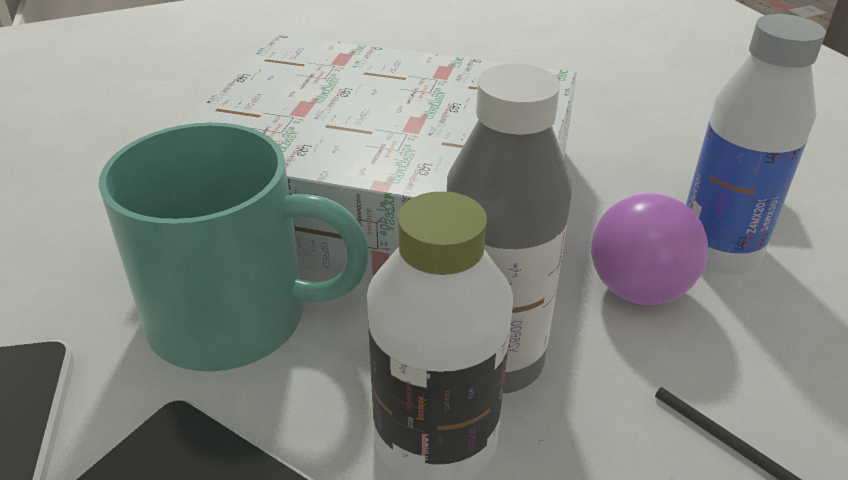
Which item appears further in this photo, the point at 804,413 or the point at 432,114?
the point at 432,114

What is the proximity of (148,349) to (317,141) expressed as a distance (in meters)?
0.136

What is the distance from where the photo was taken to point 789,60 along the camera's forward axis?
0.346 m

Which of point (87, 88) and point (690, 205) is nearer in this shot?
point (690, 205)

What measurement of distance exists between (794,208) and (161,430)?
378 millimetres

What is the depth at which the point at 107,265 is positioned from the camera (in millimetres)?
417

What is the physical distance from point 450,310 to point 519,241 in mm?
50

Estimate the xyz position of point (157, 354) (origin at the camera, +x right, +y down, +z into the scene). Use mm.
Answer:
(-128, 55, 366)

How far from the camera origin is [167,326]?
0.343 metres

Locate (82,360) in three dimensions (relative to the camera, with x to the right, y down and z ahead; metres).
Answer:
(-0.162, 0.057, 0.363)

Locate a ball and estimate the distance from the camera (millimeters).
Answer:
(649,248), 360 millimeters

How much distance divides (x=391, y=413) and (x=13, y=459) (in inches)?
6.18

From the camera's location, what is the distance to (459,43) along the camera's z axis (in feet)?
2.105

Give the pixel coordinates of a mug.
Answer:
[223,259]

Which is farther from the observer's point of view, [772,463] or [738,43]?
[738,43]

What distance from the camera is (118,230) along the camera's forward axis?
319 millimetres

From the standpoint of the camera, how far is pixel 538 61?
2.023 feet

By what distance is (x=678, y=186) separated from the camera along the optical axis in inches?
18.92

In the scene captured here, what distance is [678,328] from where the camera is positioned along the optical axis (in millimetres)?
383
